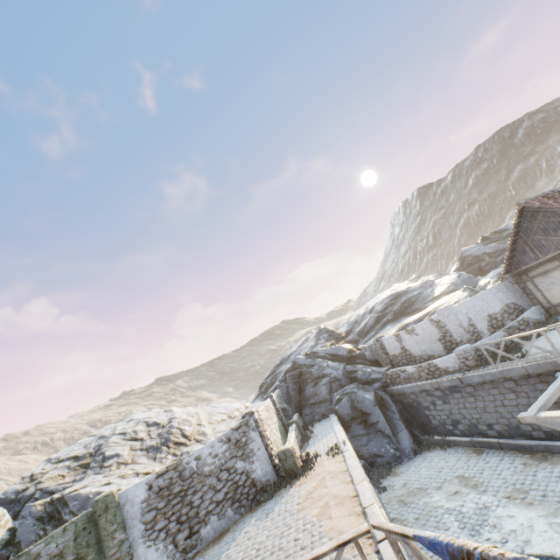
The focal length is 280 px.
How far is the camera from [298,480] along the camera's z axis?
37.6 feet

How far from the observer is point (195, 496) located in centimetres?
1062

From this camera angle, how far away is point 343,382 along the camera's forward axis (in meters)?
20.0

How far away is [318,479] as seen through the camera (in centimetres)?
1069

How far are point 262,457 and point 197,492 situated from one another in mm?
2863

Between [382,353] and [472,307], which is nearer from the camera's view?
[472,307]

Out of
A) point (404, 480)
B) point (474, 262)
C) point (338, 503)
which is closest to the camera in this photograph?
point (338, 503)

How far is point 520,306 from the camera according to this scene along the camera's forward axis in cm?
1565

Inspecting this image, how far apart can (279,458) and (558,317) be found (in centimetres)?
1566

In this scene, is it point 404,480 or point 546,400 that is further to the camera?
point 404,480

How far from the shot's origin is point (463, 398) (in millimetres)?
14117

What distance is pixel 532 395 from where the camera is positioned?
37.2 ft

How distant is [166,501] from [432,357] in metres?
15.0

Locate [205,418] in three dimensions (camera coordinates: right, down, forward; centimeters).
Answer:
(-595, 1104, 2228)

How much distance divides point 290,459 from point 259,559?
455cm

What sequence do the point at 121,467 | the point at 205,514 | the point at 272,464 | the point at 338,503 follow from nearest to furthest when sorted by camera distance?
1. the point at 338,503
2. the point at 205,514
3. the point at 272,464
4. the point at 121,467

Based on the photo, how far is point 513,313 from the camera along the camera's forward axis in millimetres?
15406

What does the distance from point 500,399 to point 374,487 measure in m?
7.73

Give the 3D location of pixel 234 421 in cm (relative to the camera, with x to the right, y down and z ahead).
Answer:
(-330, 1035, 2050)

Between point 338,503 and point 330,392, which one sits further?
point 330,392

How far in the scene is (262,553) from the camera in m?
7.82

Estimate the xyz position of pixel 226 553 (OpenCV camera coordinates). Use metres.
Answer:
(-1.70, 8.61, 8.82)

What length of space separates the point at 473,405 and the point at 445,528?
5.78 meters
